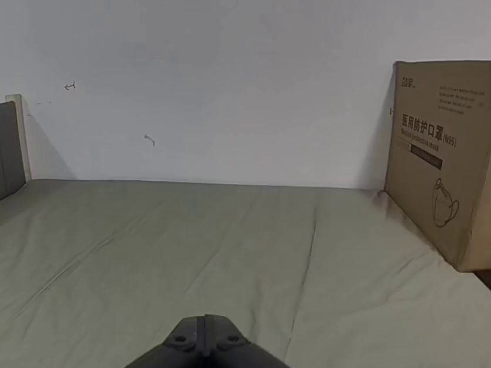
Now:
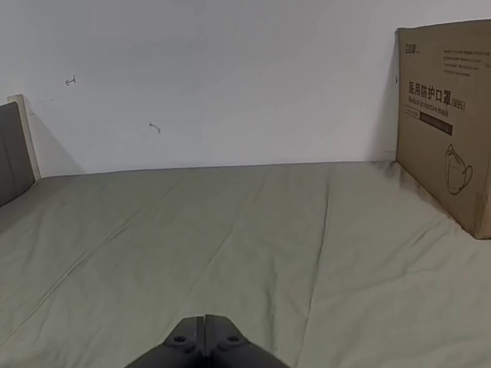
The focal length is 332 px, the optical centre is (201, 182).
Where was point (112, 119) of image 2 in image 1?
[108, 128]
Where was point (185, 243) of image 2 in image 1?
[173, 257]
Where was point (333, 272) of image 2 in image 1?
[317, 295]
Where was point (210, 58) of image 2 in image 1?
[210, 76]
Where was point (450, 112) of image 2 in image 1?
[441, 147]
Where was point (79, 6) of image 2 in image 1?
[86, 13]
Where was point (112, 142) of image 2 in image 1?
[105, 150]
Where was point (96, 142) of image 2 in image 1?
[90, 149]
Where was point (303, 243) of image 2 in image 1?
[289, 265]
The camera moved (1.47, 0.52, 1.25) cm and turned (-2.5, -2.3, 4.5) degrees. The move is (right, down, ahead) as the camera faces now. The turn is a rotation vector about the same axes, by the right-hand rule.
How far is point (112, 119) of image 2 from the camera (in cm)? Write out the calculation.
In image 1: (108, 128)
Lens distortion: small
With the camera's turn undone = (108, 128) rotated by (2.5, 2.3, -4.5) degrees = (117, 121)
Shift in x = 117 − 112 = 5 px, too small to triangulate
Depth ≈ 126.4 cm
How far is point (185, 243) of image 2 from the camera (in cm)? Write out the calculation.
In image 1: (173, 257)
Lens distortion: small
With the camera's turn undone = (173, 257) rotated by (2.5, 2.3, -4.5) degrees = (192, 243)
Shift in x = 192 − 185 = 7 px, too small to triangulate
Depth ≈ 74.4 cm
